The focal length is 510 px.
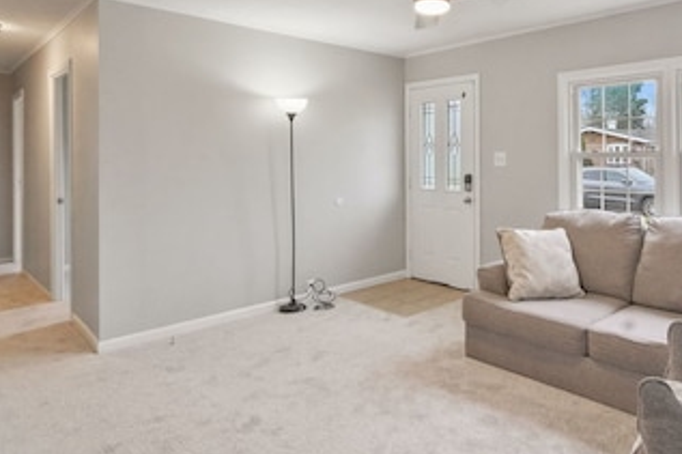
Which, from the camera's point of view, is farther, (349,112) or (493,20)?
(349,112)

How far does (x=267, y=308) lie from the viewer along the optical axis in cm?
486

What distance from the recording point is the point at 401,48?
5.12 metres

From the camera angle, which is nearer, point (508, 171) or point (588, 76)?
point (588, 76)

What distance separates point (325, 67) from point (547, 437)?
380 cm

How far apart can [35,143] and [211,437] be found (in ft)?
15.6

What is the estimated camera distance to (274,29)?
457 cm

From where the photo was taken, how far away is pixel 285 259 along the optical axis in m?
4.98

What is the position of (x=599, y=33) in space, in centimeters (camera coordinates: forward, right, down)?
(359, 206, -156)

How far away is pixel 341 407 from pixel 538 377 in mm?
1118

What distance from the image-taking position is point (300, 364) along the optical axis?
3620 millimetres

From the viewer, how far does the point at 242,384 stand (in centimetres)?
344

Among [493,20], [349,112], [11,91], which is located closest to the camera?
[493,20]

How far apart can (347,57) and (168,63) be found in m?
1.66

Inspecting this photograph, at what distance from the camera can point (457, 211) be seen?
16.8 ft

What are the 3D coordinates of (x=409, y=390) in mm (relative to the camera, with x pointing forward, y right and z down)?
(3055, 436, 910)

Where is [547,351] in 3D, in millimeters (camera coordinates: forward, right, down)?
(2860, 1204, 718)

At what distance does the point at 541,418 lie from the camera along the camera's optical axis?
2.58 meters

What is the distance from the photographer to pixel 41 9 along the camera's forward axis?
14.5 feet

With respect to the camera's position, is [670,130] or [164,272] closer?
[670,130]

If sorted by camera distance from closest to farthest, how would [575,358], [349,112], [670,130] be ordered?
[575,358], [670,130], [349,112]

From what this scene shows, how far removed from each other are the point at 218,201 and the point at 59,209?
1.82 metres

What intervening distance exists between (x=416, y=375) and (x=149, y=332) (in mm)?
2106
